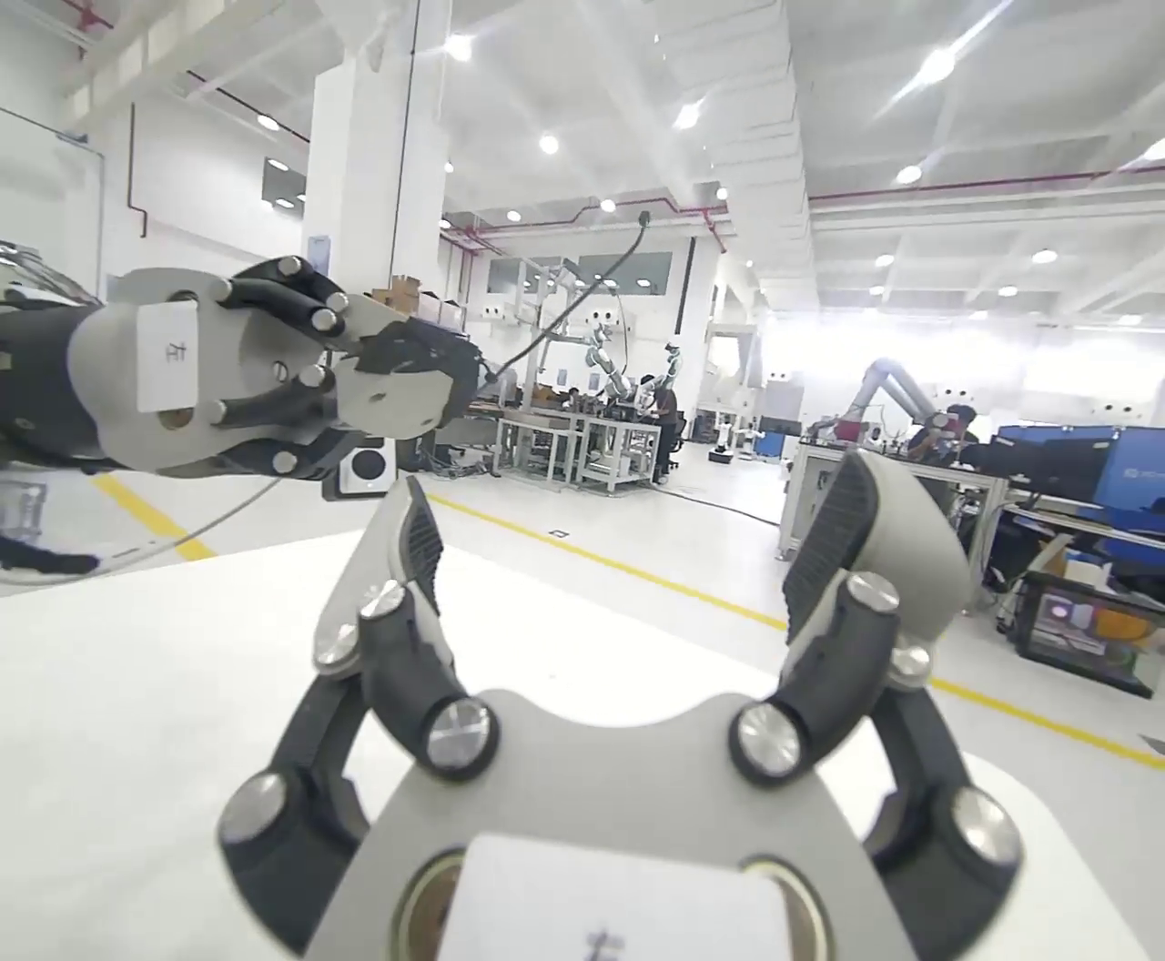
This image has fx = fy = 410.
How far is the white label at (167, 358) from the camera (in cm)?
14.3
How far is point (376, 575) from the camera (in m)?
0.084
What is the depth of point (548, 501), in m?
3.707
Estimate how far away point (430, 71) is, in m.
4.052
